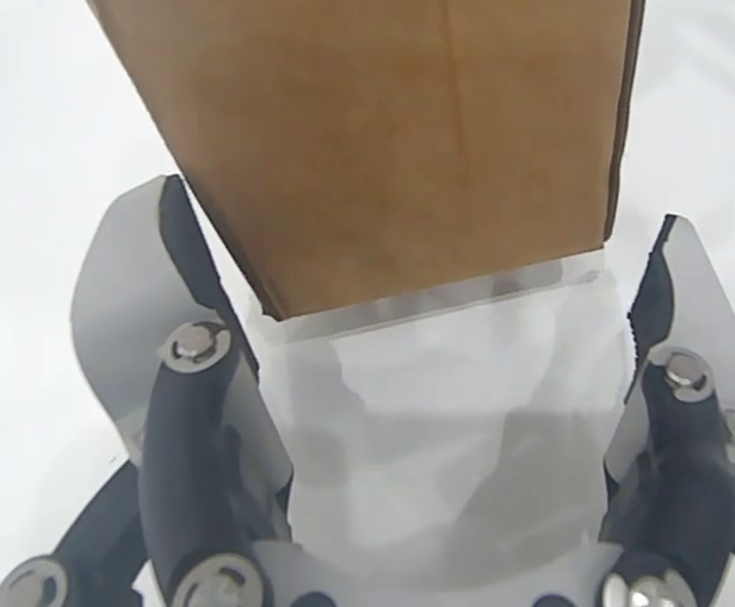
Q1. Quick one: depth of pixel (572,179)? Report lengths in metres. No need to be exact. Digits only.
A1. 0.11

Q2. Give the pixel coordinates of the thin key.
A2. Thin key not visible.

